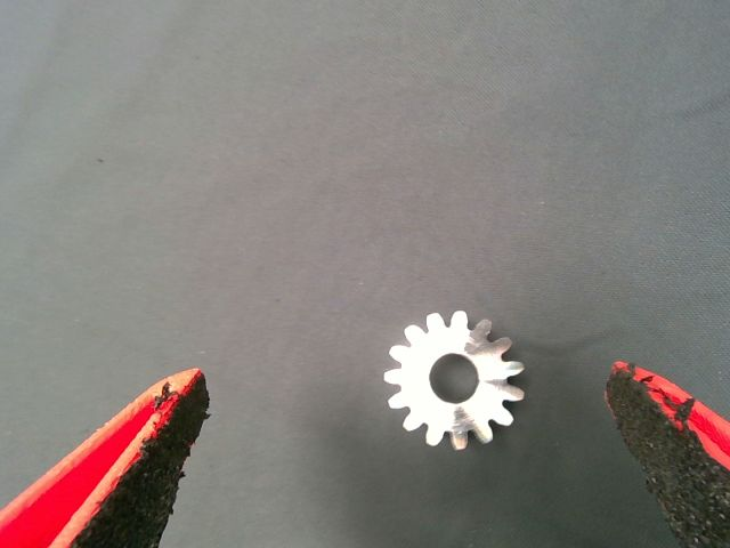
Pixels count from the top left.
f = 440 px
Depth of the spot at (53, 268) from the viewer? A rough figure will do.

201 millimeters

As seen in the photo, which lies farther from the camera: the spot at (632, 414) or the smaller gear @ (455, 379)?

The smaller gear @ (455, 379)

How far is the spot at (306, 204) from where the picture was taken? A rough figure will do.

183 millimeters

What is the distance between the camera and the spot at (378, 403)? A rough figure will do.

162 millimeters

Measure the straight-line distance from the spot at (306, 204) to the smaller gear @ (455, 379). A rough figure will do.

91 millimeters

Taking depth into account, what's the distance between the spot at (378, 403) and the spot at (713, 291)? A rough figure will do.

124 millimeters

